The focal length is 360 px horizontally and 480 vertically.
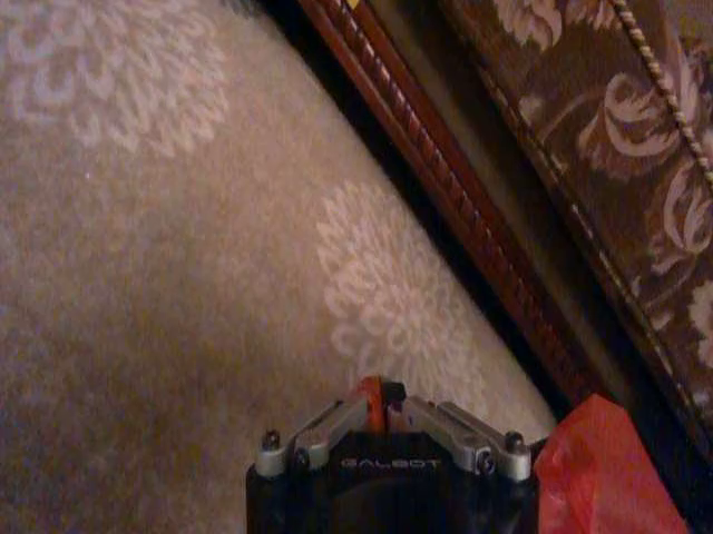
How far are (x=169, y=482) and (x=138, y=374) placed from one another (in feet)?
0.23

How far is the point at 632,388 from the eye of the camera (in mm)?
841

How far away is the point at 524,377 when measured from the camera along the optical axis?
3.087ft

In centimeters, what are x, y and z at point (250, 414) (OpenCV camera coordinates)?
(-10.9, 10.5, 35.0)

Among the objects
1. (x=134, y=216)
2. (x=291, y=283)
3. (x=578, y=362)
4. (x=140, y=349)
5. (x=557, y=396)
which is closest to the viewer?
(x=140, y=349)

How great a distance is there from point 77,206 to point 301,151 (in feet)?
1.05

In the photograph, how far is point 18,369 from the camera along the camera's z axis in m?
0.24

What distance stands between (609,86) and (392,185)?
389 mm

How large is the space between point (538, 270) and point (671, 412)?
17.32 inches

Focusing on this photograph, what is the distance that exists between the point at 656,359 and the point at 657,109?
14.38 inches

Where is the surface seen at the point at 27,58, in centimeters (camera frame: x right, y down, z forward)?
(-29.9, -14.2, 32.2)

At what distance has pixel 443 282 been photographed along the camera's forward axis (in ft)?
2.58

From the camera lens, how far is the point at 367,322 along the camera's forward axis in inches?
21.02

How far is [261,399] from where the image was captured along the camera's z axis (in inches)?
14.36

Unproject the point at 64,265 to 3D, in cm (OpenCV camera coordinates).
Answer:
(-23.4, -0.3, 28.2)

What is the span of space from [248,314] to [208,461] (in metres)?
0.12

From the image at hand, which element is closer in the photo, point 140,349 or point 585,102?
point 140,349

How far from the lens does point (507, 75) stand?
0.52m

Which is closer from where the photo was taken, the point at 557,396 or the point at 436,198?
the point at 436,198

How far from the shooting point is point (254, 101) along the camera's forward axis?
0.54m

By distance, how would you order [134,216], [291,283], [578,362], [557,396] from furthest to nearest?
[557,396] → [578,362] → [291,283] → [134,216]

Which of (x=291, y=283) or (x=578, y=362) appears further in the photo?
(x=578, y=362)

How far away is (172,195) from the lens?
1.240ft
